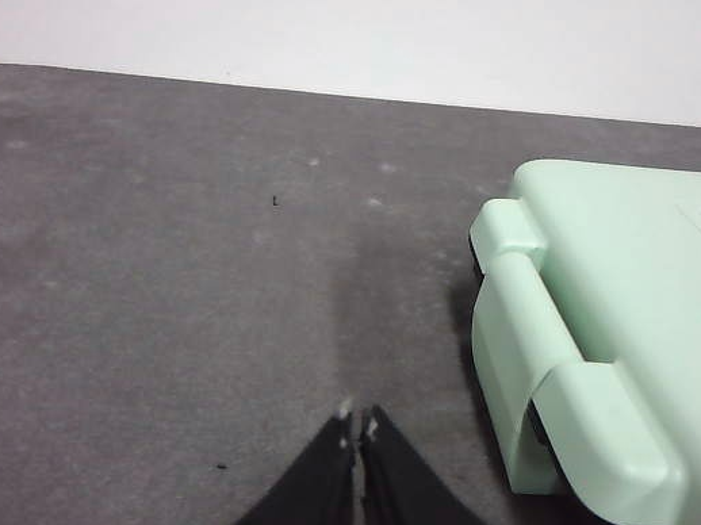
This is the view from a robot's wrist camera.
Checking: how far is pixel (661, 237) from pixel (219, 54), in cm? Roughly 54.0 centimeters.
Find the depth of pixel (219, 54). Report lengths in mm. Around 681 millimeters.
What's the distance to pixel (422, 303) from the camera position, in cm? Roughly 36.5 centimeters from the viewpoint.
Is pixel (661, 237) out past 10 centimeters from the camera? Yes
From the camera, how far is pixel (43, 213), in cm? I'd say 41.0 centimeters.
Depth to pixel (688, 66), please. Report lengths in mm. The depth is 700 millimeters.
